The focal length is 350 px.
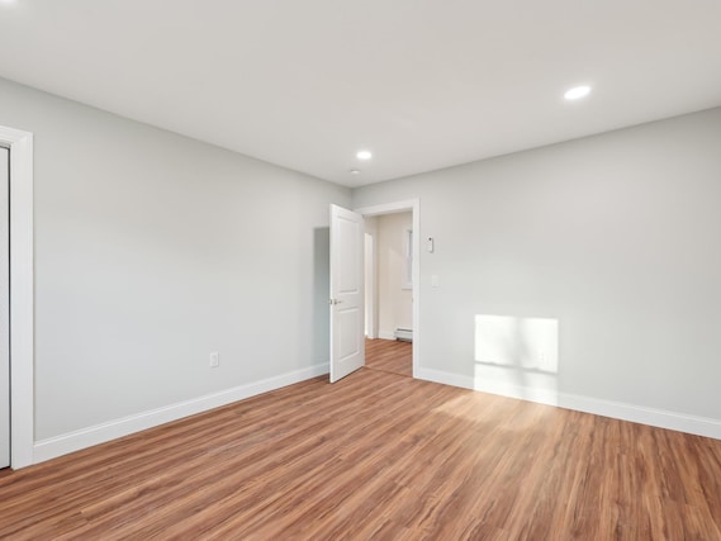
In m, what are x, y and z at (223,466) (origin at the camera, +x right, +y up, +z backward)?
(-0.90, -1.29, -2.28)

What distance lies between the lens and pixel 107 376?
2645 millimetres

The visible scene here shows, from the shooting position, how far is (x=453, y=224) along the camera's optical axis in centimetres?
403

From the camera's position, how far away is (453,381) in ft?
13.0

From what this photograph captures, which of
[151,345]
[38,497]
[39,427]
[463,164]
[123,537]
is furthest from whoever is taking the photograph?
[463,164]

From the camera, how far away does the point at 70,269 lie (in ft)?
8.16

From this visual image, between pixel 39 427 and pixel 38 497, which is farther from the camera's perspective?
pixel 39 427

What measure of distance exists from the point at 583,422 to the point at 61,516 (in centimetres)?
364

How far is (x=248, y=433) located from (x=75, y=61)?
276 cm

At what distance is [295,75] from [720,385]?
150 inches

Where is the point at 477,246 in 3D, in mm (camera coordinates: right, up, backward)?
(1299, 269, -3850)

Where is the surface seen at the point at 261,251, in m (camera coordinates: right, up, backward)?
(-1.08, 0.21, -3.80)

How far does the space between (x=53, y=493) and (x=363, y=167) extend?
145 inches

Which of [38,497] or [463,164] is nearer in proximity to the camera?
[38,497]

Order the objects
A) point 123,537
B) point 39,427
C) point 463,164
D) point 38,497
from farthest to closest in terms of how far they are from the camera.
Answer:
point 463,164 > point 39,427 > point 38,497 > point 123,537

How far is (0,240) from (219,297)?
5.13ft

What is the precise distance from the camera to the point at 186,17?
1721 millimetres

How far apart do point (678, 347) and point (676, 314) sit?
0.86 ft

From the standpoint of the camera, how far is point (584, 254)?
3171 millimetres

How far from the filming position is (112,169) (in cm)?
269

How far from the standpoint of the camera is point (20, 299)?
2.27 metres

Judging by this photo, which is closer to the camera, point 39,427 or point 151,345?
point 39,427

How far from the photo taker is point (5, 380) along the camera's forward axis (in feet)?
7.41
